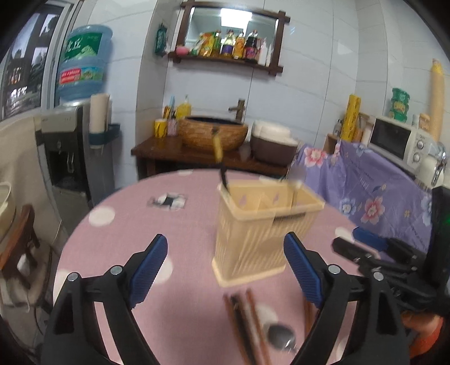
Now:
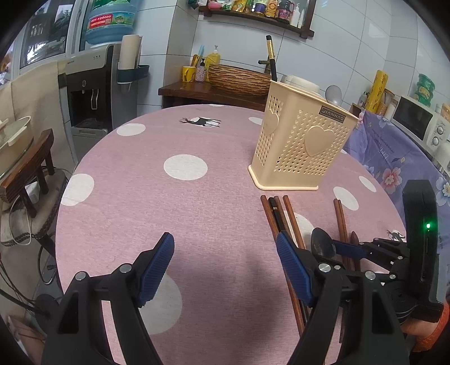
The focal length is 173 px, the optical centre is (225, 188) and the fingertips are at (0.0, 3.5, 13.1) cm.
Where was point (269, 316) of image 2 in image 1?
out of view
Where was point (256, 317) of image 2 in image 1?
out of view
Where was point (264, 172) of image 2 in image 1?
[223, 273]
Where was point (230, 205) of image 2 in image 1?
[194, 307]
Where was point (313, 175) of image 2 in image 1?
[278, 260]
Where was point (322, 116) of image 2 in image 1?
[276, 224]
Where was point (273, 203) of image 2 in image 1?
[236, 298]
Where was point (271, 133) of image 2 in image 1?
[225, 245]
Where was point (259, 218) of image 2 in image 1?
[220, 318]
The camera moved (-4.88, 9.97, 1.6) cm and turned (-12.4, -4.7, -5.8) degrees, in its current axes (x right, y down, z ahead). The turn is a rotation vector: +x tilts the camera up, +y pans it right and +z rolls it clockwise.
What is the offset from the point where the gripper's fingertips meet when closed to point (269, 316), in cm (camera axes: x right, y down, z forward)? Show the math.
Match in image 1: out of view, so can't triangulate
Depth ≈ 12.6 cm
Right of the camera ≈ 4.1 cm
Down from the camera ≈ 12.1 cm
Offset = (right, down, depth) - fingertips = (4.1, 12.1, 12.6) - (0.0, 3.5, 13.1) = (4.1, 8.6, -0.5) cm
Between the fingers? no
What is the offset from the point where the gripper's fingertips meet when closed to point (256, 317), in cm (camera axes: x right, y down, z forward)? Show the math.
Match in image 1: out of view, so can't triangulate
Depth ≈ 12.5 cm
Right of the camera ≈ 2.8 cm
Down from the camera ≈ 12.0 cm
Offset = (right, down, depth) - fingertips = (2.8, 12.0, 12.5) - (0.0, 3.5, 13.1) = (2.8, 8.5, -0.6) cm
Between the fingers? no
